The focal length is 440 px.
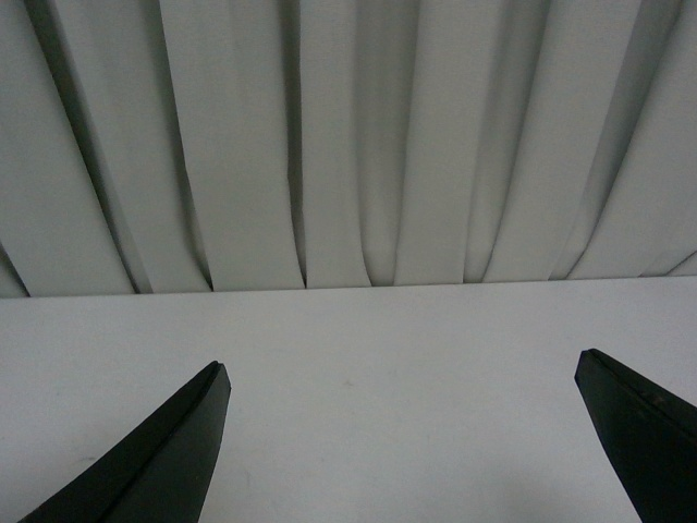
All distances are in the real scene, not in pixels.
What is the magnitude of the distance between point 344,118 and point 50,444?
16.31 inches

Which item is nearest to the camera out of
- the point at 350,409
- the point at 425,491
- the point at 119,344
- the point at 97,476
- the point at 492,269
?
the point at 97,476

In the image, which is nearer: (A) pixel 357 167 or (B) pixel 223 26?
(B) pixel 223 26

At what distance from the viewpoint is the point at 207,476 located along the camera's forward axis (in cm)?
9.1

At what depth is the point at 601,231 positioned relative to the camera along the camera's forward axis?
0.558 metres

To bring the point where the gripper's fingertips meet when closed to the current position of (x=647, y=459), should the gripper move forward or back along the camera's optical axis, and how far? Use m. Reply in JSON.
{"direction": "back", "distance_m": 0.024}

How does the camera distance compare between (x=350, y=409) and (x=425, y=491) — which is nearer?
(x=425, y=491)

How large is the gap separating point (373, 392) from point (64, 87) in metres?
0.456

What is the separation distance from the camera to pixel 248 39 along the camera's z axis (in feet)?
1.302

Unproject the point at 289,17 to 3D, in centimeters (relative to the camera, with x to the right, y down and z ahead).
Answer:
(-5.6, -23.4, 40.6)

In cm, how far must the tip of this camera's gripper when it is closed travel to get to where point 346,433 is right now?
32.9

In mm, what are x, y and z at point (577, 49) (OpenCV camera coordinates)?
(220, -209, 414)

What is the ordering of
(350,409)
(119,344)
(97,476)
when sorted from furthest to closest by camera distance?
(119,344), (350,409), (97,476)

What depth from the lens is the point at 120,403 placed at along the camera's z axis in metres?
0.433

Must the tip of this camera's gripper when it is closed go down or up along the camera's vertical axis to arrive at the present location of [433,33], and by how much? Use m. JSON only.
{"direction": "up", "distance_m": 0.241}

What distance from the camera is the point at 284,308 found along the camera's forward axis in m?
0.563

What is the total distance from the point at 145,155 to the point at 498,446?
0.457 m

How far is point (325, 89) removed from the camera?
420mm

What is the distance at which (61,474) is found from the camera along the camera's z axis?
367 mm

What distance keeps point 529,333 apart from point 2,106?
2.032 feet

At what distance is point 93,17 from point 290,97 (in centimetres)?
18.8

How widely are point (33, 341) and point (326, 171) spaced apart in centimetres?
40.0

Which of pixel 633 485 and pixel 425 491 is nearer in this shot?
pixel 633 485

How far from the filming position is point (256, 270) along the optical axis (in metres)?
0.569

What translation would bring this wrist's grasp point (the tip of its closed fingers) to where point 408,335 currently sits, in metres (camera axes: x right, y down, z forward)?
(0.064, 0.059, 0.419)

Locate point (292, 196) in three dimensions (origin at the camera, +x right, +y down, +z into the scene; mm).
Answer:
(-67, -82, 512)

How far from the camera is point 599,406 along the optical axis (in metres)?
0.089
